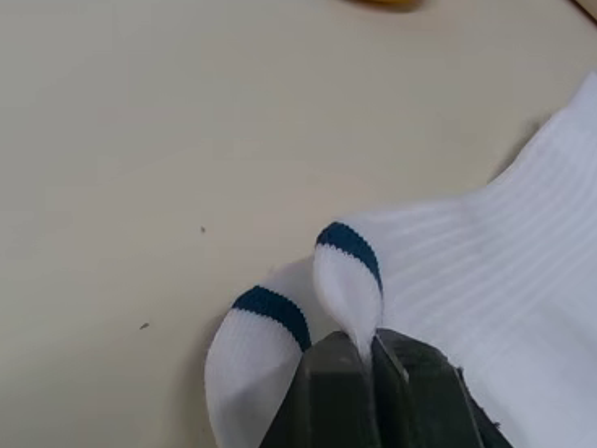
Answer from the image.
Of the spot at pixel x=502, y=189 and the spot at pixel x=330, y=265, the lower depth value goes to the spot at pixel x=330, y=265.
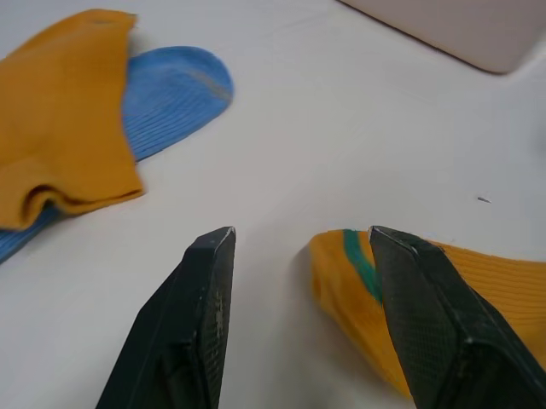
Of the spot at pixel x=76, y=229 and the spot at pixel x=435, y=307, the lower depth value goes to the spot at pixel x=435, y=307.
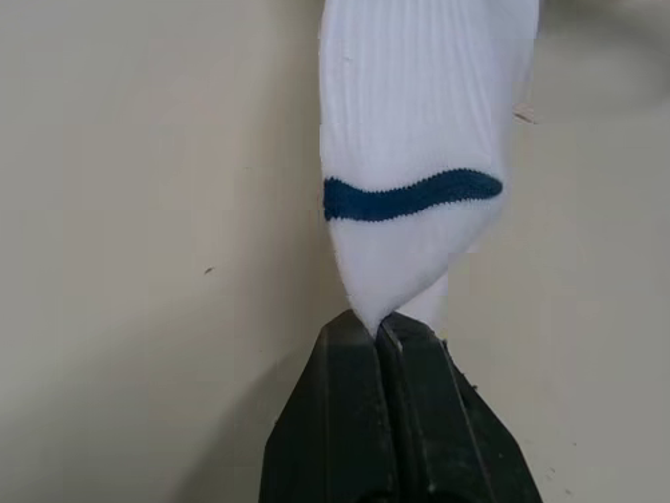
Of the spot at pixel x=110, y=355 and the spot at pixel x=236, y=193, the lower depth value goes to the spot at pixel x=110, y=355.
